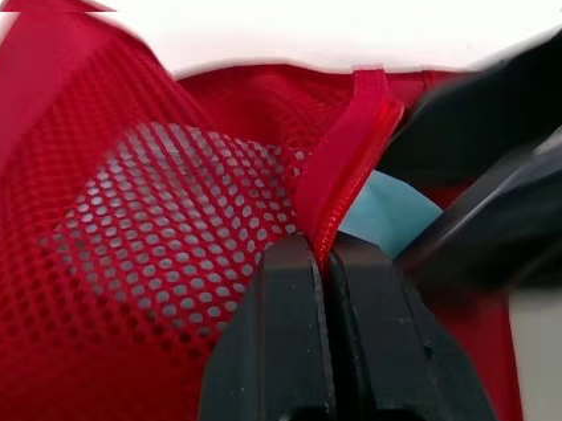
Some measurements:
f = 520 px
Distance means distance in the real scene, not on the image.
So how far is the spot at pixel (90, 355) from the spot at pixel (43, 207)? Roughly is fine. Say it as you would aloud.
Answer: Four centimetres.
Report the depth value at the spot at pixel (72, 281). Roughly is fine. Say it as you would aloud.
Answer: Eleven centimetres.
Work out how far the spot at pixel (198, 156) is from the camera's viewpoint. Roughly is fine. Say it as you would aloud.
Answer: Thirteen centimetres.
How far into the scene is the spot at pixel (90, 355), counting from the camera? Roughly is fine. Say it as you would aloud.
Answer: Ten centimetres.
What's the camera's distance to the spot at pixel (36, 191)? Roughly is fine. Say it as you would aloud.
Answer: Thirteen centimetres.
